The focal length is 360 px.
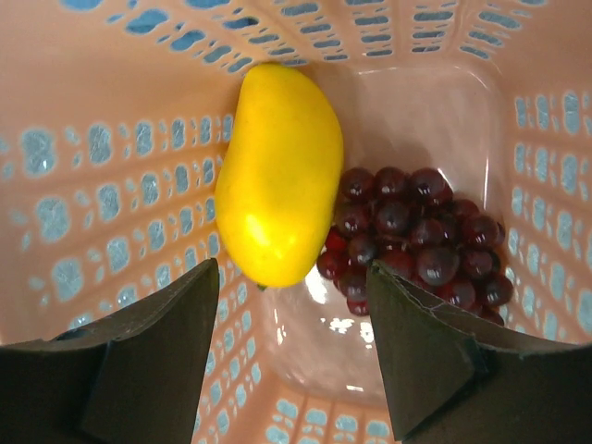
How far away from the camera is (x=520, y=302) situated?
0.559ft

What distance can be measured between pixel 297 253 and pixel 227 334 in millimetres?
79

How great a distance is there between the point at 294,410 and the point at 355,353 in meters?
0.060

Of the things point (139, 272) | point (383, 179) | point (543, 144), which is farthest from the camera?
point (383, 179)

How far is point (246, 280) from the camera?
25.2cm

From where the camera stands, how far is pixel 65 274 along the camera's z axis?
0.130 metres

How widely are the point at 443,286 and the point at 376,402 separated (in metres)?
0.140

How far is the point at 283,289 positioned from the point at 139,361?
0.632ft

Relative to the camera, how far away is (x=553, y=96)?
12.7 centimetres

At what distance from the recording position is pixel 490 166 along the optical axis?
0.196m

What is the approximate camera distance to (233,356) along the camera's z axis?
0.764 feet

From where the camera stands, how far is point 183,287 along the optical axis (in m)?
0.110

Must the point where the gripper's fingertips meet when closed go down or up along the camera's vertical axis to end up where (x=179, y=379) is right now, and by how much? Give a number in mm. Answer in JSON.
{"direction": "down", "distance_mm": 27}

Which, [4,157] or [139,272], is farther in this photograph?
[139,272]

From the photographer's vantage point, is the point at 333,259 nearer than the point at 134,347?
No

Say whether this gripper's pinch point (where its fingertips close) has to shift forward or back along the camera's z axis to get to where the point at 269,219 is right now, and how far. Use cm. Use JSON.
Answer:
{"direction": "forward", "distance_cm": 3.1}

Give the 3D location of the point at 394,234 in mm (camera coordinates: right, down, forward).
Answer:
(49, 6, 179)

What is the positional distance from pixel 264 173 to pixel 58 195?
8.5 centimetres

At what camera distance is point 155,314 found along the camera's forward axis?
89 millimetres

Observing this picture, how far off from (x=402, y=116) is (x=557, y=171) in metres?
0.092

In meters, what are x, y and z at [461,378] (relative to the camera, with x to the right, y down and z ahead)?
(0.030, 0.028, 0.065)

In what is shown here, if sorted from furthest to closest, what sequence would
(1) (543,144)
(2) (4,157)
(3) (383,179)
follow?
1. (3) (383,179)
2. (1) (543,144)
3. (2) (4,157)

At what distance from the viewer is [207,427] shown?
0.203 m

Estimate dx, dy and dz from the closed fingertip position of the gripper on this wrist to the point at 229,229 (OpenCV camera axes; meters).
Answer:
(-0.033, -0.013, 0.041)

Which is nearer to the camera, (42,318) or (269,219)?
(42,318)

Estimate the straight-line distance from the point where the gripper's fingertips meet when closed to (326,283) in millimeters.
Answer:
106

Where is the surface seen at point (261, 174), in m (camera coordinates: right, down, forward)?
(-0.017, -0.024, 0.175)
